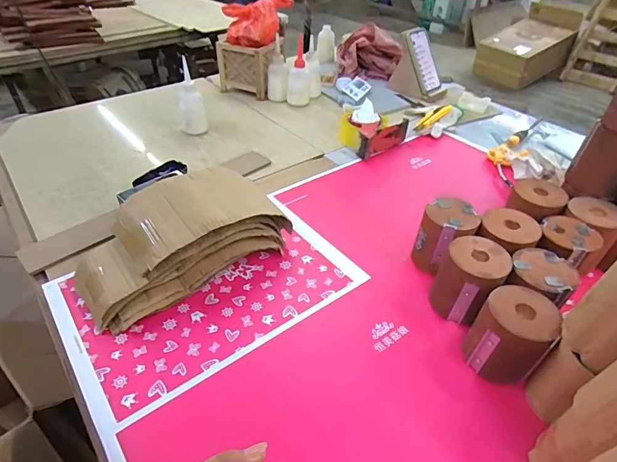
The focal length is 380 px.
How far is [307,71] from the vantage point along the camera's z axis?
3.381 ft

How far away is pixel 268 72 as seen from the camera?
3.547 feet

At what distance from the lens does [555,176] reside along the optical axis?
0.806 metres

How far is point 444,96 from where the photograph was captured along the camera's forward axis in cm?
111.9

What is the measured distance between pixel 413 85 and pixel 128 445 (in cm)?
106.5

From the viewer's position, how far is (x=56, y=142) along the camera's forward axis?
0.889 m

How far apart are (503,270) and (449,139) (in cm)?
54.8

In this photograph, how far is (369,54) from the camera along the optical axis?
3.981 feet

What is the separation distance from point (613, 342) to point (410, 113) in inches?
32.28

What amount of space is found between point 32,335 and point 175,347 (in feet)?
1.317

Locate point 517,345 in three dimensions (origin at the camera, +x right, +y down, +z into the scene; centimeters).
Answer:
(23.5, 13.0, 43.3)

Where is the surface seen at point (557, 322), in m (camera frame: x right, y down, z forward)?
(0.271, 0.101, 0.422)

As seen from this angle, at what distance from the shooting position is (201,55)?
2555mm

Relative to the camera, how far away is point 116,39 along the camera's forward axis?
150.2cm

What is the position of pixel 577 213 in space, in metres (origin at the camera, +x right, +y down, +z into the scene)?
(0.401, -0.024, 0.591)

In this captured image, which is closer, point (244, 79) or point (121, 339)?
point (121, 339)

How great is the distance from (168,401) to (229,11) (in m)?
1.010

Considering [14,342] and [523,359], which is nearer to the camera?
[523,359]

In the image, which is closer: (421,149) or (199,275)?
(199,275)

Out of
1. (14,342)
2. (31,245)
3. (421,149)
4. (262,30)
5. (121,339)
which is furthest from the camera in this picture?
(262,30)

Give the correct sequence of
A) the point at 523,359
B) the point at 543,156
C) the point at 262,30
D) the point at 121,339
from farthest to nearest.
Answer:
the point at 262,30
the point at 543,156
the point at 121,339
the point at 523,359

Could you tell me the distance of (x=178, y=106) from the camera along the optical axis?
93.6 cm

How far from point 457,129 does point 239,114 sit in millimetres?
560
